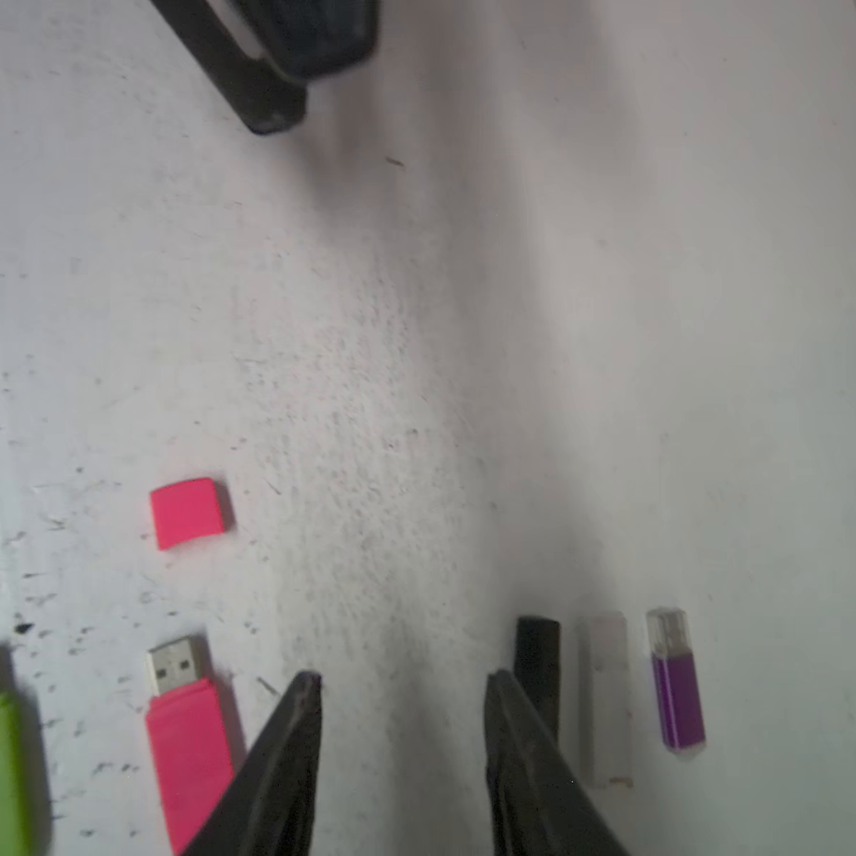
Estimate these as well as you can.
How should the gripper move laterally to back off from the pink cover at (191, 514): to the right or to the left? right
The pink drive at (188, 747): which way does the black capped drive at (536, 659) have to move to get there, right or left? left
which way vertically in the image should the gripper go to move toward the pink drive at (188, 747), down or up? down
